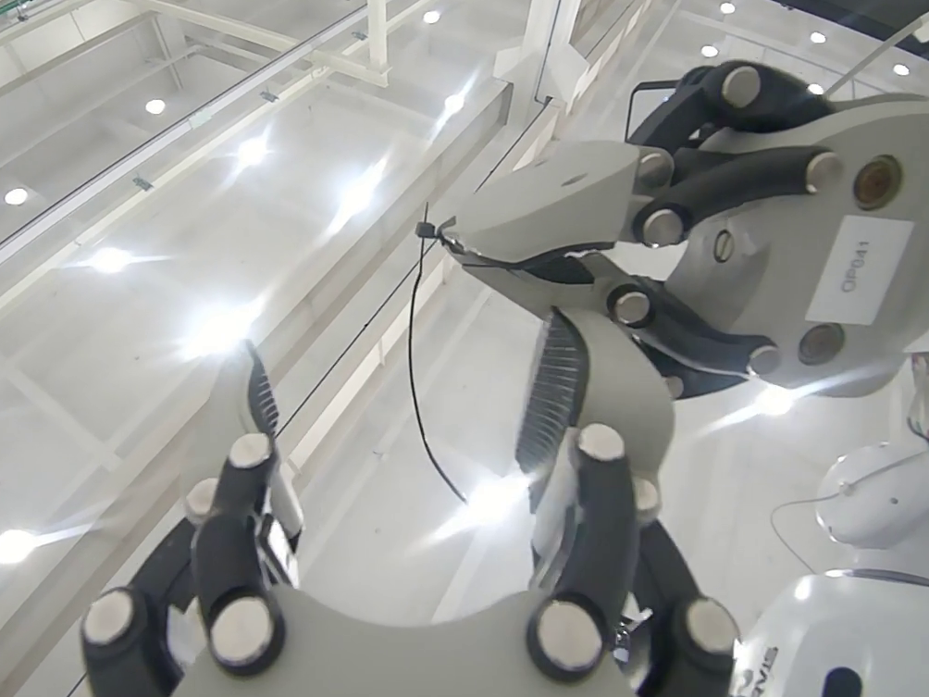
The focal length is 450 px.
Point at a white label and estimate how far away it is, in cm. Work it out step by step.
Position in the image: (866, 250)
Opposite edges: (839, 322), (879, 218)
Apparent size = √((879 − 839)² + (322 − 218)²) = 111 px
Physical size ≈ 2.6 cm
Distance from the camera = focal length × physical size ÷ apparent size = 450 × 2.6 ÷ 111 = 10.5 cm
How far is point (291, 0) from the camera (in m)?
4.785
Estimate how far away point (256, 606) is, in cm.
6.0
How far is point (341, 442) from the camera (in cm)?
359.7
